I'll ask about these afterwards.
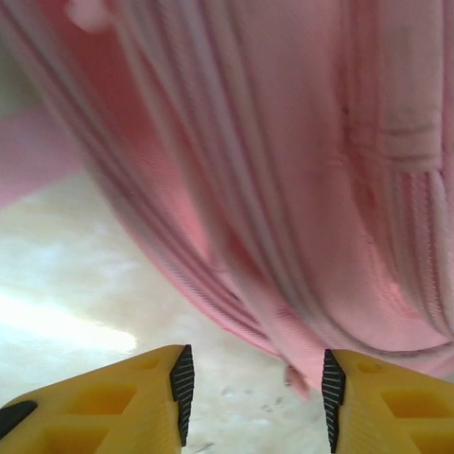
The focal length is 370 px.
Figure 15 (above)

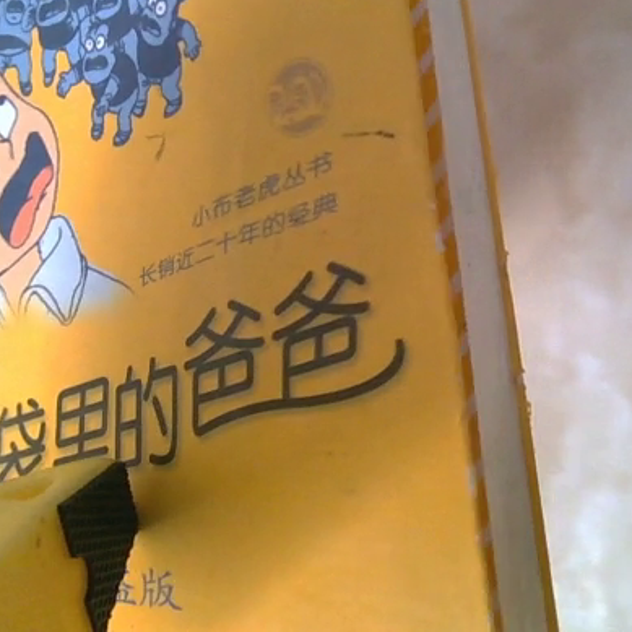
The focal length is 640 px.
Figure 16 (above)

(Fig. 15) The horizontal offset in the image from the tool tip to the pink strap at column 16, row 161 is 8 cm left.
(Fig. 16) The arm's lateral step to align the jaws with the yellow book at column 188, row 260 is 3 cm left.
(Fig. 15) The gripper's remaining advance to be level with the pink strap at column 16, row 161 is 6 cm.
